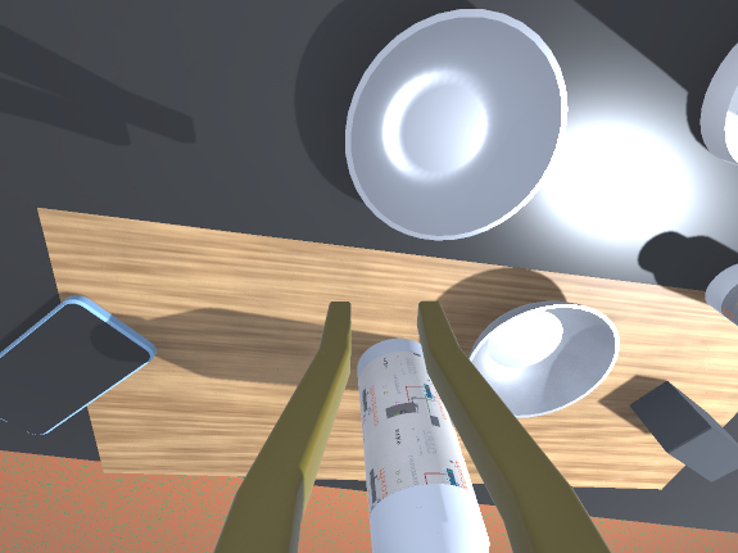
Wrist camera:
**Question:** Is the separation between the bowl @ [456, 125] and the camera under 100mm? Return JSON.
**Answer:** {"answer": false}

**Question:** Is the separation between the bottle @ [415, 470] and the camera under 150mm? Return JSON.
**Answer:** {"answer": false}

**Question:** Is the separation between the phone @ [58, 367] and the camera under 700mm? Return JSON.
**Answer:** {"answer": true}

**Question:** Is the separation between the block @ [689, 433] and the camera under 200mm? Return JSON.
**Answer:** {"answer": false}

